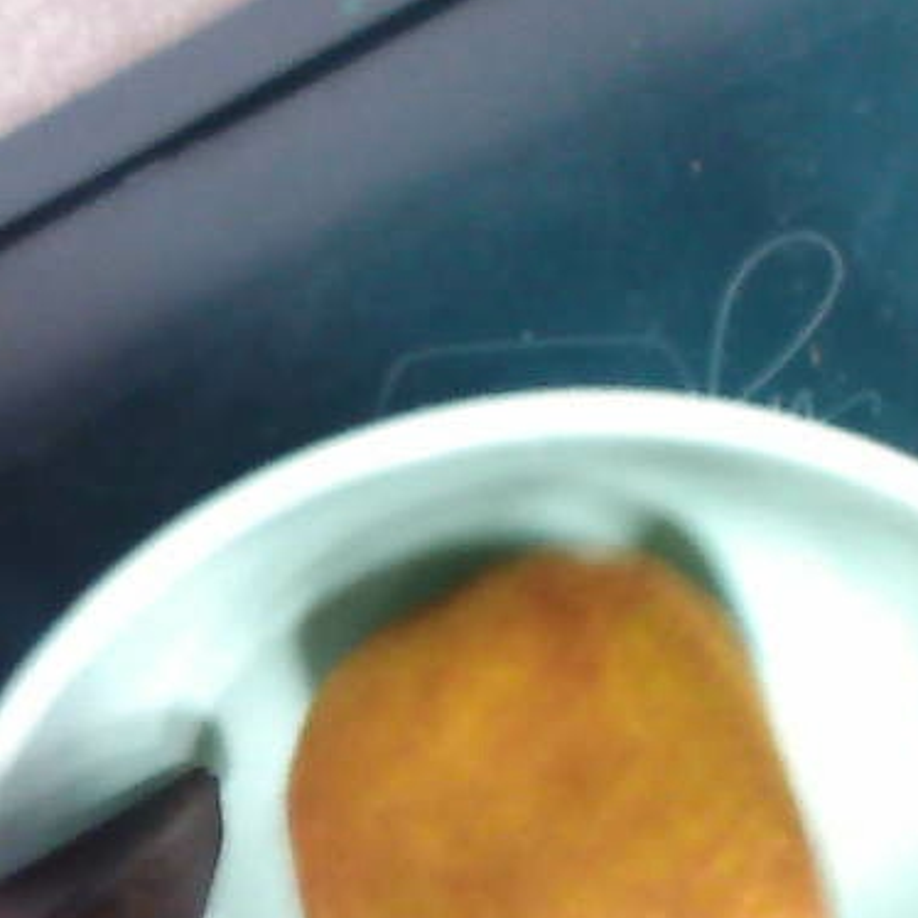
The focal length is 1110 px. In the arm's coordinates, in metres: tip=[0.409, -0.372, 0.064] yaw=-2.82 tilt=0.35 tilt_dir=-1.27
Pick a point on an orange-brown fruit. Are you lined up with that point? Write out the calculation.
Orange-brown fruit: pixel (551, 879)
Spot straight below the gripper: (614, 794)
Gap right in the picture ~ -0.006 m
Gap up in the picture ~ -0.003 m
Picture right, in the arm's axes = (cos(yaw), sin(yaw)) = (cos(-2.82), sin(-2.82)) = (-0.949, -0.316)
Picture up, in the arm's axes = (-sin(yaw), cos(yaw)) = (0.316, -0.949)
Move = gap right * picture right + gap up * picture up = -0.006 * (-0.949, -0.316) + (-0.003) * (0.316, -0.949) = (0.005, 0.005) m
New position = tip + move = (0.409, -0.372) + (0.005, 0.005) = (0.414, -0.367) m
Length of the move = sqrt(0.005**2 + 0.005**2) = 0.007 m
Lined up (within 0.02 m)? 0.007 < 0.02, so yes
